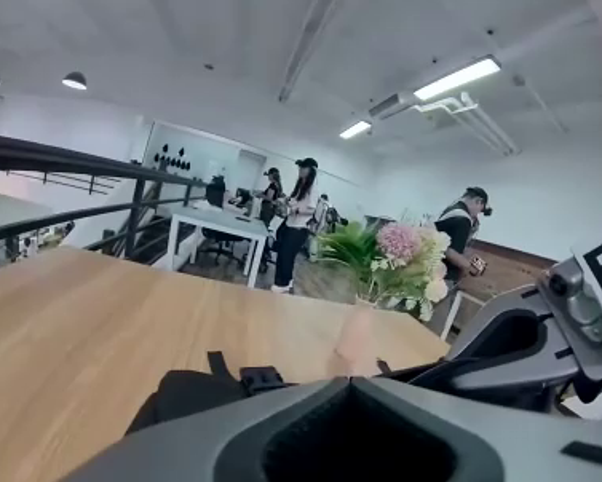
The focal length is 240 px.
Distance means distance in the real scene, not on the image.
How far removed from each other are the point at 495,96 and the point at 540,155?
3.147 feet

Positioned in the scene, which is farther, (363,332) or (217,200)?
(217,200)

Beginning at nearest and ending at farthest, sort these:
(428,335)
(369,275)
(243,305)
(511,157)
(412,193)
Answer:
(369,275) → (243,305) → (428,335) → (511,157) → (412,193)

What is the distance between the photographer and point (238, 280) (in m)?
2.90

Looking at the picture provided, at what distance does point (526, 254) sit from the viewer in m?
2.11

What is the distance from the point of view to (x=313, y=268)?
4711 millimetres

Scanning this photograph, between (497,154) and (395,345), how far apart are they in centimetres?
368.9

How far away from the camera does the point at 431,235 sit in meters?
0.36

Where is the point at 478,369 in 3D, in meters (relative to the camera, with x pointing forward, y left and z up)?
(0.135, -0.131, -0.096)

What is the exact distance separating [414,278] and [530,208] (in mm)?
3180

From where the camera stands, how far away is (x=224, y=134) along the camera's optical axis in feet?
18.14

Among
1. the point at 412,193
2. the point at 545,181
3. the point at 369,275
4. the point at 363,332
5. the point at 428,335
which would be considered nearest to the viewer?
the point at 369,275

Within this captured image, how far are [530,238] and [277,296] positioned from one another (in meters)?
3.10

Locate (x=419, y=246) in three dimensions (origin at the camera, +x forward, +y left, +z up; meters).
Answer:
(0.343, -0.182, -0.007)

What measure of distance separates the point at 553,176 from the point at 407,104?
81.42 inches

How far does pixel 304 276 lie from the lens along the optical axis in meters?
3.97

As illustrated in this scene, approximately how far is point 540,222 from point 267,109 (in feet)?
19.06

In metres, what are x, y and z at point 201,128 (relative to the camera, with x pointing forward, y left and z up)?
(5.399, 2.358, 2.634)

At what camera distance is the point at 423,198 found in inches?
157.90

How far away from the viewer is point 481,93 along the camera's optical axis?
2.35m

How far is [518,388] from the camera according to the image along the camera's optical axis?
106mm

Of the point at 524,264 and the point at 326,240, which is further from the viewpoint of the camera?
the point at 524,264

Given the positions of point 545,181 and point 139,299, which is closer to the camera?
point 139,299
